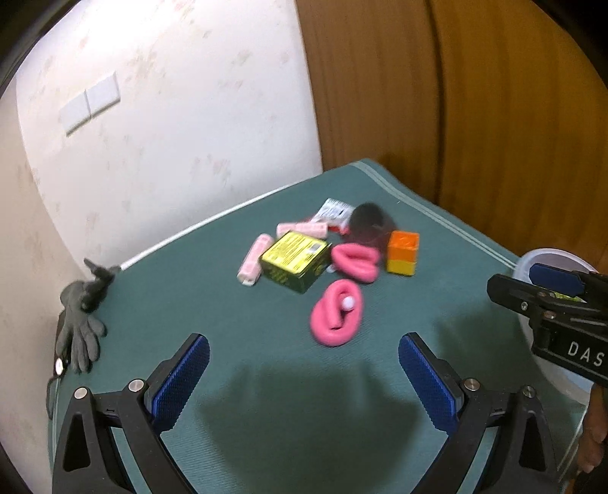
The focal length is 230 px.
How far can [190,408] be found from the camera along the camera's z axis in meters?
0.170

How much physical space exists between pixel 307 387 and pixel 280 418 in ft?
0.118

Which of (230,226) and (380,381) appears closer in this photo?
(380,381)

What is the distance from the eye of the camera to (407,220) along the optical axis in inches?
12.51

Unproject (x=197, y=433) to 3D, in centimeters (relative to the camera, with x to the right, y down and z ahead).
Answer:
(-9.5, 15.1, 15.1)

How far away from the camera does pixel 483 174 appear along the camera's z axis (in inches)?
10.13

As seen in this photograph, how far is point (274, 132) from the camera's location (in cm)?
54.1

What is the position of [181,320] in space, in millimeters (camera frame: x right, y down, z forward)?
(-150, 69, 251)

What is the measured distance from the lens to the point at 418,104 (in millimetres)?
291

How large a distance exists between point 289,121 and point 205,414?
0.640 metres

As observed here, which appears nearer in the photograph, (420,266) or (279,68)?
(420,266)

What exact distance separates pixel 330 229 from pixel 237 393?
0.780 ft

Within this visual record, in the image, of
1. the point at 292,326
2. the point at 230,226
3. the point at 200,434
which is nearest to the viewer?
the point at 200,434

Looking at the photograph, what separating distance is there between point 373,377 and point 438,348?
0.068 meters

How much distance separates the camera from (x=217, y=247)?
33.3 cm

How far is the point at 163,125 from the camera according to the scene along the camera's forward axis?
0.394m

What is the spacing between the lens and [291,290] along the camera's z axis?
0.264 metres

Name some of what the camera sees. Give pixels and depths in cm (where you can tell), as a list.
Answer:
- orange-and-yellow block (403, 253): 23.3 cm
- yellow-green box (295, 259): 25.7 cm
- pale wall (152, 114): 36.4 cm
- grey glove (82, 323)
- white packet (333, 211): 31.5 cm
